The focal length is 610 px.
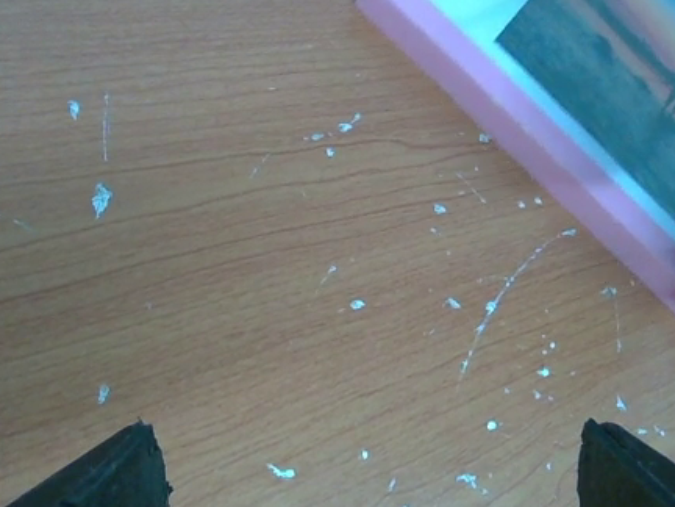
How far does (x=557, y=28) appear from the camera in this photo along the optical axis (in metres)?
0.356

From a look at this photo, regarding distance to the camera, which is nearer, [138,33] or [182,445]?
[182,445]

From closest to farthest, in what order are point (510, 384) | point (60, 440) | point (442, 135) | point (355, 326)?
point (60, 440) < point (355, 326) < point (510, 384) < point (442, 135)

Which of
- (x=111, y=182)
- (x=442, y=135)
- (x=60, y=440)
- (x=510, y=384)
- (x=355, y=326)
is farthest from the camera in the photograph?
(x=442, y=135)

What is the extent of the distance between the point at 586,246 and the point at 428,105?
114mm

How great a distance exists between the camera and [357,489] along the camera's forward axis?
0.767 ft

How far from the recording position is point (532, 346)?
28.8 cm

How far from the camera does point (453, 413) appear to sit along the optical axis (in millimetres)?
260

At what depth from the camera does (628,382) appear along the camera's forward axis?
30.6cm

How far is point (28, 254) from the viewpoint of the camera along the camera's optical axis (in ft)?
0.705

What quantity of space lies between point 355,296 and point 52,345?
0.116 meters

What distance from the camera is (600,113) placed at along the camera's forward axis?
1.135 feet

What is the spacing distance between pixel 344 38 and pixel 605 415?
22.5 cm

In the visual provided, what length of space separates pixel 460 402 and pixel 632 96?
9.02 inches

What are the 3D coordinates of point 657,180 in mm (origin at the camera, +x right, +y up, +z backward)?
(186, 42, -345)

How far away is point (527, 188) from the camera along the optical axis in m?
0.320

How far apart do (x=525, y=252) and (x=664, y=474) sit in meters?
0.241

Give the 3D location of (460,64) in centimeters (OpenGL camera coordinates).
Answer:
(6.3, 9.6, -30.8)

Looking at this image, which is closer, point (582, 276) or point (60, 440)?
point (60, 440)

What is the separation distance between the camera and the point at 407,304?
0.268 m

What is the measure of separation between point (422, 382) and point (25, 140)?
18.1 centimetres

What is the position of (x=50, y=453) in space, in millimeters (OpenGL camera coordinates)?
(-91, -63, -199)

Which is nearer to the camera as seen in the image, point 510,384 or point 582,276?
point 510,384
